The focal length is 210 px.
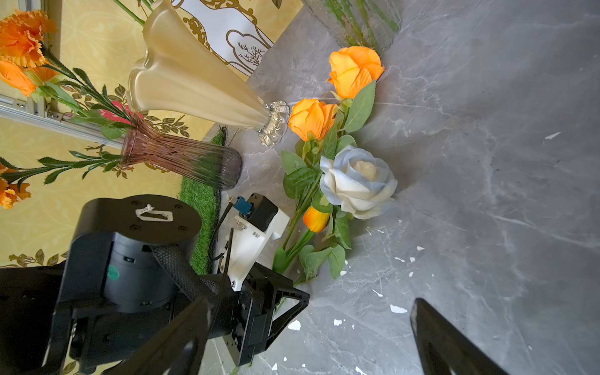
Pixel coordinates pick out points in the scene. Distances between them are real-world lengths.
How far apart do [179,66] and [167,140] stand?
19.6cm

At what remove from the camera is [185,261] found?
0.155 m

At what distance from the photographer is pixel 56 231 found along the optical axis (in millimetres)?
592

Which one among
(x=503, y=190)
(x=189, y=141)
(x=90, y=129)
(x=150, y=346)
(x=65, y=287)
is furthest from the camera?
(x=90, y=129)

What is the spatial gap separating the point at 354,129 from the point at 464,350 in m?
0.230

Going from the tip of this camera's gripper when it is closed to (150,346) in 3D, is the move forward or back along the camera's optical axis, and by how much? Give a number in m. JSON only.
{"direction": "back", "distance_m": 0.027}

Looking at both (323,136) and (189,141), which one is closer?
(323,136)

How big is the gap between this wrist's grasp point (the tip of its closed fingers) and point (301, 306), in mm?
198

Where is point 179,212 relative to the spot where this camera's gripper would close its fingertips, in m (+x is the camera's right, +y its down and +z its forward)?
(-0.105, -0.032, 0.078)

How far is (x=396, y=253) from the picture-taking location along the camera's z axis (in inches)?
8.75

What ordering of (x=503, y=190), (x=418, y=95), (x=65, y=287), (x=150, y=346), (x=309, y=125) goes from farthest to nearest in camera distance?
(x=309, y=125), (x=418, y=95), (x=503, y=190), (x=65, y=287), (x=150, y=346)

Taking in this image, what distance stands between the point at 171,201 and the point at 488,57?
32.1cm

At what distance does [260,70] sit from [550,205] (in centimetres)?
57.6

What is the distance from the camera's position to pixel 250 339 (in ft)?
0.655

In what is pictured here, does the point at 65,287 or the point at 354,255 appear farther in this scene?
the point at 354,255

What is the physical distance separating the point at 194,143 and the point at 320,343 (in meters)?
0.425

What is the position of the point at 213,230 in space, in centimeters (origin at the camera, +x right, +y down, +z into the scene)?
(-23.1, 9.7, 52.2)

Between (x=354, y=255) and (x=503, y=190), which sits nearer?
(x=503, y=190)

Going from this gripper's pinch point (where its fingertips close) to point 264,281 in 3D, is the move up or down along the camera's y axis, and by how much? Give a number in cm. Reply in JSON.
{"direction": "down", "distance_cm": 4.3}

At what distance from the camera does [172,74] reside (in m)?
0.271

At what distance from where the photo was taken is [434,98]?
0.231 m

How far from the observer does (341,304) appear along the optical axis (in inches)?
9.91

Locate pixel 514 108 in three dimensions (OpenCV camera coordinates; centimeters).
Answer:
(18.0, -6.5, 18.3)

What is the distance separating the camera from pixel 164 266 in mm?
144

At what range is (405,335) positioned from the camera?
0.201 metres

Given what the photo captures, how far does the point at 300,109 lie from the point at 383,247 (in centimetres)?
20.7

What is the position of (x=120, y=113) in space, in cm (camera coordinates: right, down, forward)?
(-32.3, -12.1, 36.5)
